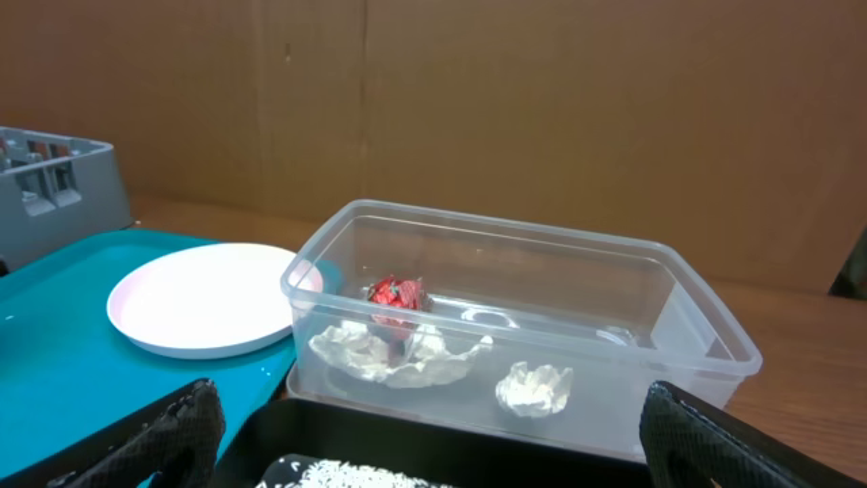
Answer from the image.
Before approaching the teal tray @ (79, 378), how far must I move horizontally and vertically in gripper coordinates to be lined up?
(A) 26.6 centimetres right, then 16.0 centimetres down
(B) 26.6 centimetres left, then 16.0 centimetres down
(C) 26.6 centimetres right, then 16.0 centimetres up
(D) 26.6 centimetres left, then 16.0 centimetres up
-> (B)
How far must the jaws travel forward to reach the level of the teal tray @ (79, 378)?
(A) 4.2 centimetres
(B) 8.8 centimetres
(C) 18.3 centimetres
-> (C)
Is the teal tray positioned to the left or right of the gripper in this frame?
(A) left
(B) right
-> (A)
